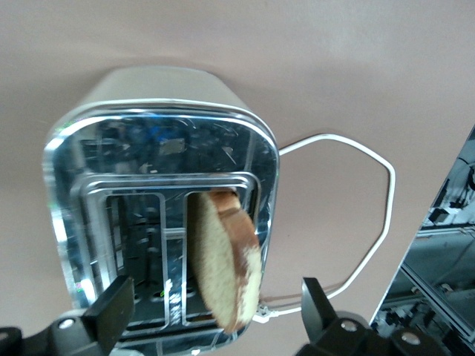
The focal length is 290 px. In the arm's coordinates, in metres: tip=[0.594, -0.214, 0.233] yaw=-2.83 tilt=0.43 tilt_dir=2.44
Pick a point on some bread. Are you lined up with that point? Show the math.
Bread: at (223, 259)
Going straight down, the gripper lands at: (209, 240)
Error right in the image ≈ 0.007 m
Error up in the image ≈ -0.005 m
Image right, in the arm's axes = (cos(yaw), sin(yaw)) = (cos(-2.83), sin(-2.83)) = (-0.952, -0.307)
Image up, in the arm's axes = (-sin(yaw), cos(yaw)) = (0.307, -0.952)
Move = error right * image right + error up * image up = 0.007 * (-0.952, -0.307) + (-0.005) * (0.307, -0.952) = (-0.008, 0.003) m
Goal = tip + move = (0.594, -0.214) + (-0.008, 0.003) = (0.586, -0.211) m
Distance to move = sqrt((-0.008)^2 + 0.003^2) = 0.009 m
Lined up (within 0.02 m)? 0.009 < 0.02, so yes
